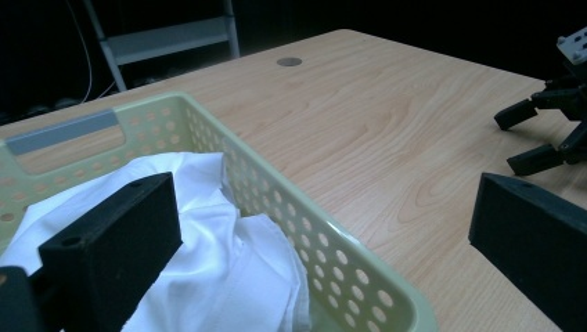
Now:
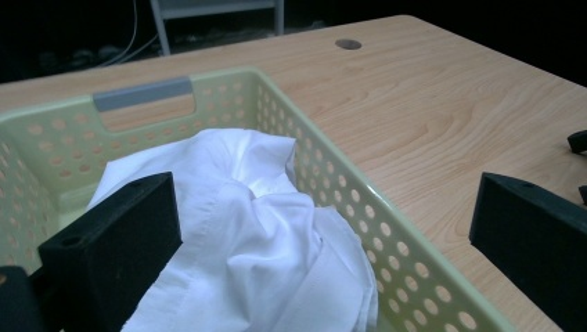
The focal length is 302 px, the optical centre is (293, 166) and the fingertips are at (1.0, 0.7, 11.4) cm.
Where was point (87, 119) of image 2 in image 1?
[3, 165]
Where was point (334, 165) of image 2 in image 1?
[258, 173]
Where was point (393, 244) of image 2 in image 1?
[316, 237]
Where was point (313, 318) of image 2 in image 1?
[234, 325]
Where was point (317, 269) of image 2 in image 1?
[236, 274]
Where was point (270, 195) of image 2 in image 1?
[193, 210]
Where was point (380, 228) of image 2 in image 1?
[303, 225]
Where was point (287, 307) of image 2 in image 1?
[208, 319]
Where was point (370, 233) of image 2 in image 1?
[297, 231]
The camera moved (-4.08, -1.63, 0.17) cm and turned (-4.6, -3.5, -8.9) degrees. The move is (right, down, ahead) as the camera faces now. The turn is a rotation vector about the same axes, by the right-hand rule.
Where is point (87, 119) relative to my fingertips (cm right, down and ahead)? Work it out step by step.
In image 1: (3, 165)
Lens distortion: small
Without the rotation = (3, 165) rotated by (4.6, 3.5, 8.9) degrees = (39, 100)
Parallax in x = 39 − 87 = -48 px
Pixels from centre = 39 − 293 = -254 px
Depth = (focal length × move right − pixels from centre × move ahead) / parallax = (302 × (-4.08) − (-254) × 0.17) / (-48) = (-1232.16 − (-43.18)) / (-48) = -1188.98 / (-48) = 24.8 cm
Right of the camera ≈ -17.1 cm
Down from the camera ≈ -3.9 cm
From the fingertips = (right, down, depth) − fingertips = (-17.1, -3.9, 24.8) − (1.0, 0.7, 11.4) = (-18.1, -4.6, 13.4) cm
If I closed now, would that point be between the fingertips? no
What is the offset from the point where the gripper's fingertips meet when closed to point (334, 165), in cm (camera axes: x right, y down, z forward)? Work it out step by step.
In image 1: (258, 173)
Lens distortion: small
Without the rotation = (258, 173) rotated by (4.6, 3.5, 8.9) degrees = (278, 145)
Parallax in x = 278 − 334 = -56 px
Pixels from centre = 278 − 293 = -15 px
Depth = (focal length × move right − pixels from centre × move ahead) / parallax = (302 × (-4.08) − (-15) × 0.17) / (-56) = (-1232.16 − (-2.55)) / (-56) = -1229.61 / (-56) = 22.0 cm
Right of the camera = (x − centre x) × depth / focal length = (334 − 293) × 22.0 / 302 = 3.0 cm
Down from the camera = (y − centre y) × depth / focal length = (165 − 166) × 22.0 / 302 = -0.1 cm
From the fingertips = (right, down, depth) − fingertips = (3.0, -0.1, 22.0) − (1.0, 0.7, 11.4) = (2.0, -0.8, 10.6) cm
If I closed now, would that point be between the fingertips? no
